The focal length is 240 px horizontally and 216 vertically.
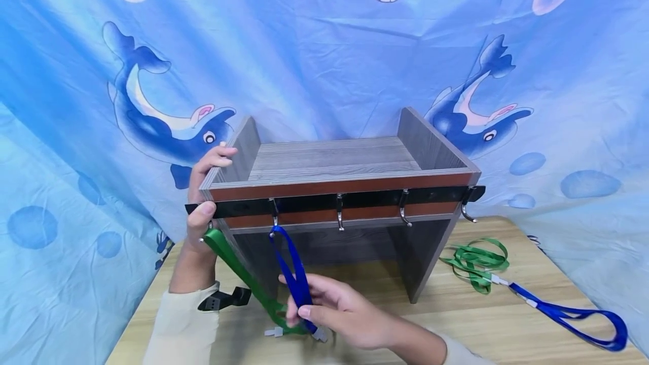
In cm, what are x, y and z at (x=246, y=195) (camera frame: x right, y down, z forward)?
(-9.4, 1.7, 26.7)

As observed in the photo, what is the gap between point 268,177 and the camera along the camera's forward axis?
1.309 feet

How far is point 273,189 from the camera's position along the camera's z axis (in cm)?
26.6

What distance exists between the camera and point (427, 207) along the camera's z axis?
17.54 inches

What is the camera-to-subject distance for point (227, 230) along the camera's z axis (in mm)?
305

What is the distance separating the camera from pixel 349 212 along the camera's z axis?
349 millimetres

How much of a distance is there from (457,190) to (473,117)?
0.28 meters

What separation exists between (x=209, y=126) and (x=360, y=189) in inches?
14.63

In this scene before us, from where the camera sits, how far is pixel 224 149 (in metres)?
0.31

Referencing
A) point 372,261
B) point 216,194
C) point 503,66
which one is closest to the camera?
point 216,194

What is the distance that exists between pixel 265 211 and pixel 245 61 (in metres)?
0.30

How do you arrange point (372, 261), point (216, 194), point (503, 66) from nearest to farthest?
point (216, 194) < point (503, 66) < point (372, 261)

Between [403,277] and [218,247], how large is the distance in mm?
451

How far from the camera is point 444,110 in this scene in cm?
48.6

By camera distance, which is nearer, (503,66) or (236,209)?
(236,209)

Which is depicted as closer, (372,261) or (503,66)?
(503,66)

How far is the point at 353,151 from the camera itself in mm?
476

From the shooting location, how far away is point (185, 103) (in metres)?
0.44

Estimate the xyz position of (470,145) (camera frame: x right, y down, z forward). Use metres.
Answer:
(0.324, -0.093, 0.543)

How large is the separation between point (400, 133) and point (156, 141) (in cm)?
49.7

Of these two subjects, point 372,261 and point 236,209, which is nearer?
point 236,209

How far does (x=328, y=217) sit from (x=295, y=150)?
224mm

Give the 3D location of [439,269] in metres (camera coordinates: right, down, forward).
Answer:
(0.271, 0.242, 0.585)
